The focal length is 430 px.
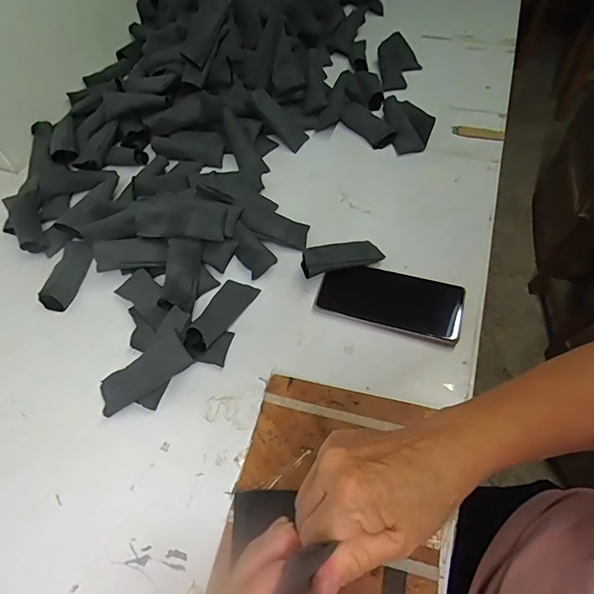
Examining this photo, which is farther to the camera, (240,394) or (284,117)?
(284,117)

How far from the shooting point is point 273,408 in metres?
0.430

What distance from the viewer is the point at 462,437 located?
25.7cm

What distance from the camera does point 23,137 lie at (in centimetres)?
67.2

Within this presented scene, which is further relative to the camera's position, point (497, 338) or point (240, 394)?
point (497, 338)

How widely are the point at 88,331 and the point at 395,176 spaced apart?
0.441 meters

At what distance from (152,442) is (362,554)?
0.878ft

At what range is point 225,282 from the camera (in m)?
0.530

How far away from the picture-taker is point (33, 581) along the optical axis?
1.211ft

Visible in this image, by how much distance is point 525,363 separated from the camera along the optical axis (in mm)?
1243

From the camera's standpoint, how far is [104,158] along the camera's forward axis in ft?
2.165

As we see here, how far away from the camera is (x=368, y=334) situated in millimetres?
480

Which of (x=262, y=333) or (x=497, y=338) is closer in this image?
(x=262, y=333)

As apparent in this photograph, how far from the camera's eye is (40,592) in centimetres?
36.5

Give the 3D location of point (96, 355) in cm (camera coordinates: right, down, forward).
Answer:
(-22.2, 6.4, 48.2)

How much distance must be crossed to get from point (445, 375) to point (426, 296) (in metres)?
0.099

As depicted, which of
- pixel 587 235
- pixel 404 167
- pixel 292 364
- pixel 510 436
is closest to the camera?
pixel 510 436

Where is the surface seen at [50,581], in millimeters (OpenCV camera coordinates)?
(-207, 239, 369)

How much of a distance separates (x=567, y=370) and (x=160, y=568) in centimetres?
35.8

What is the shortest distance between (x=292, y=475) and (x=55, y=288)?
35.7 cm

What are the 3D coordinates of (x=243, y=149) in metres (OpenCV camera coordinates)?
(-0.078, -0.217, 0.631)

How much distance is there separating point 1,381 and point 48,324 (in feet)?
0.252

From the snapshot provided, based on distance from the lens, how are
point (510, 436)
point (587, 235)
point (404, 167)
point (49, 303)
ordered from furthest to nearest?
point (587, 235), point (404, 167), point (49, 303), point (510, 436)
